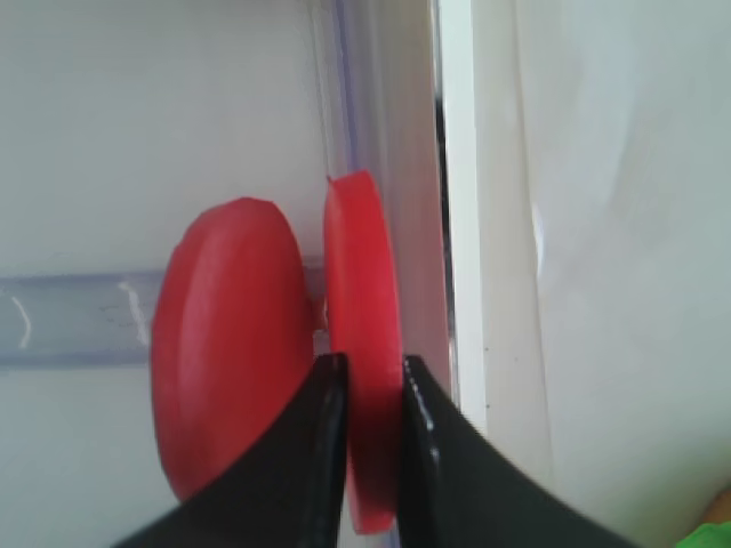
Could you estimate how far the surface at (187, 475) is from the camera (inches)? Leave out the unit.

4.2

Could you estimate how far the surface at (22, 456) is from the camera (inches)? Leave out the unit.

9.0

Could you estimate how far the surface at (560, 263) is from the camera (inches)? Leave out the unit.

6.8

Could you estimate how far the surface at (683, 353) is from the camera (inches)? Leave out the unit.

6.8

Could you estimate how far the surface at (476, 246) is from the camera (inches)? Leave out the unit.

6.9

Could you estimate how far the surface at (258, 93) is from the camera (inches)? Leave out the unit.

7.0

